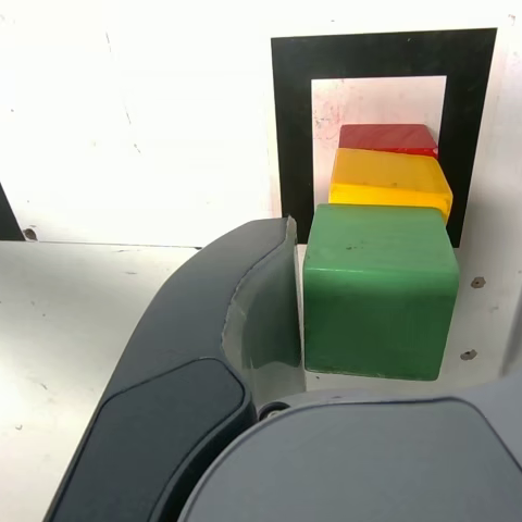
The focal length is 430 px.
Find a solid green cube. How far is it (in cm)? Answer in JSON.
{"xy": [396, 298], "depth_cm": 10.5}
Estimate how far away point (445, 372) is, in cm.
27.9
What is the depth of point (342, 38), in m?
0.188
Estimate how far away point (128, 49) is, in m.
0.202
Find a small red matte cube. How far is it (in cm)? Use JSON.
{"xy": [400, 138], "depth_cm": 18.4}
